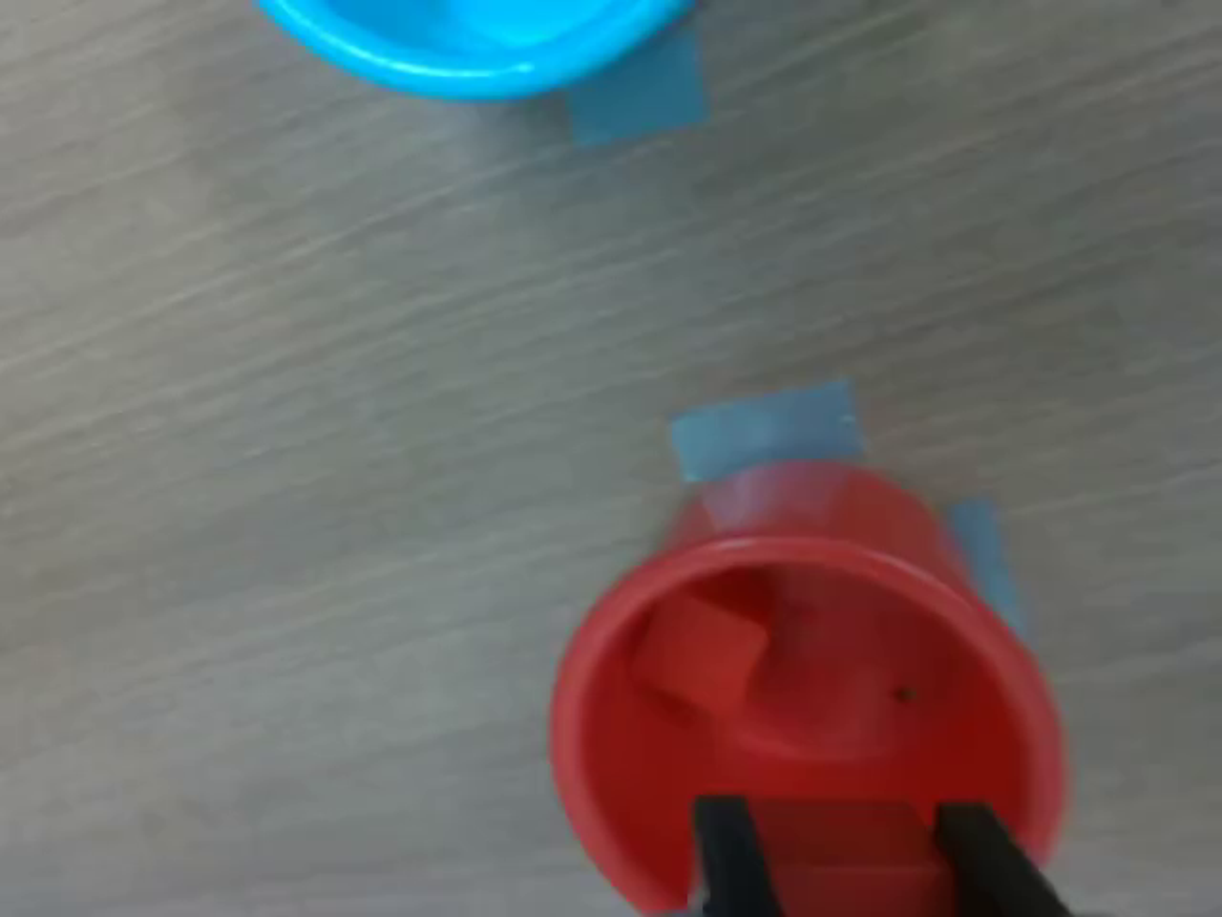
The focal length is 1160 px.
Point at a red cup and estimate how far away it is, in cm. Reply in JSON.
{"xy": [804, 650], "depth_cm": 28.8}
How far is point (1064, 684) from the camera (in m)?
0.283
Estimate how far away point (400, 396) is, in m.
0.296
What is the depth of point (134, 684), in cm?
34.0
